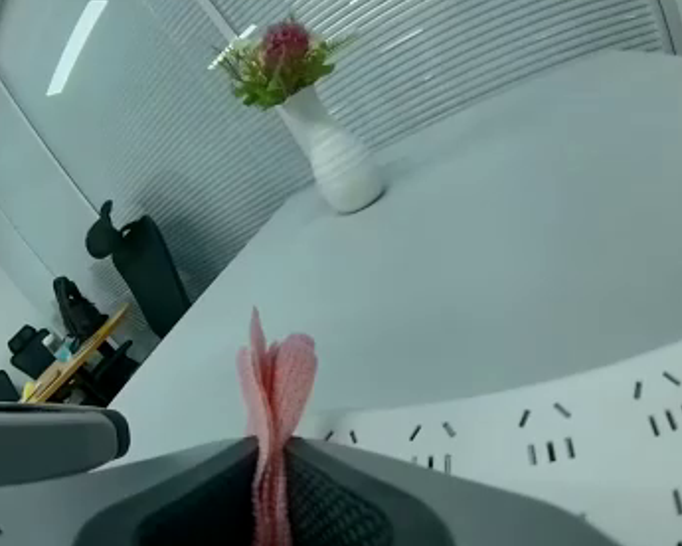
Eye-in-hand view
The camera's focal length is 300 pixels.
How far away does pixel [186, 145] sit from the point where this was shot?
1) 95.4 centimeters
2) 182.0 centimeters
1
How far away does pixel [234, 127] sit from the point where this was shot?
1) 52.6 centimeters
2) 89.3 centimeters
2
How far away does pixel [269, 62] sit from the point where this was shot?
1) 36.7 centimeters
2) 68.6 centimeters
1
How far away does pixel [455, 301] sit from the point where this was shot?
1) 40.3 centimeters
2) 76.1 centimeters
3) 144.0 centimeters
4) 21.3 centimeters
4
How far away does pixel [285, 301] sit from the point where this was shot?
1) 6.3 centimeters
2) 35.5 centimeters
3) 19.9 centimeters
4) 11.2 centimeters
2
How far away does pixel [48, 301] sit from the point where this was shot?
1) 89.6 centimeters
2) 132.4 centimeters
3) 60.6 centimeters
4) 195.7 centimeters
4
